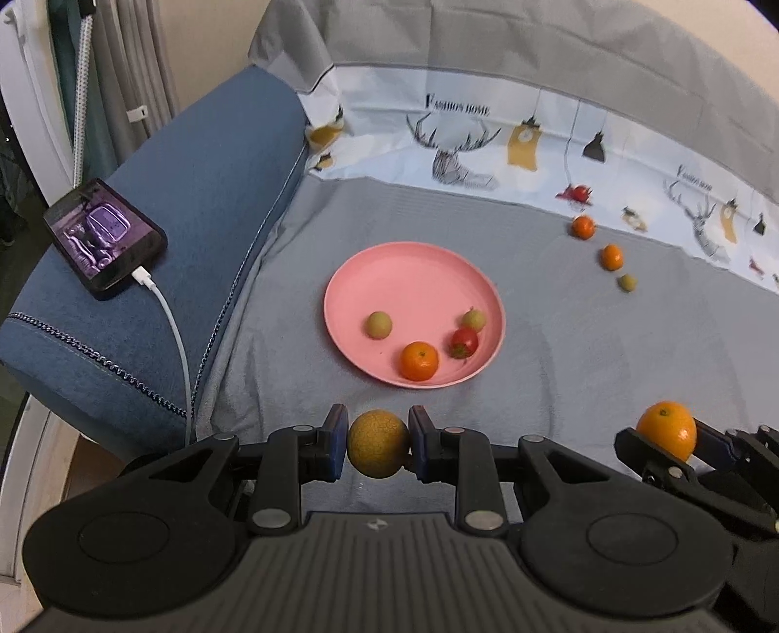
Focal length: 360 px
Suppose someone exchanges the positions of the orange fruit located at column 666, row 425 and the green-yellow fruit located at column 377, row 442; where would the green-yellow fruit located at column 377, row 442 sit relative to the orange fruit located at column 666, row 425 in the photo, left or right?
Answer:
right
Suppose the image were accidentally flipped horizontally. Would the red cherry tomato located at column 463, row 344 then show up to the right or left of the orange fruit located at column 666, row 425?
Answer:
right
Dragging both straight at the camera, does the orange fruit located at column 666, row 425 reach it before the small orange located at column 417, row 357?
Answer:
yes
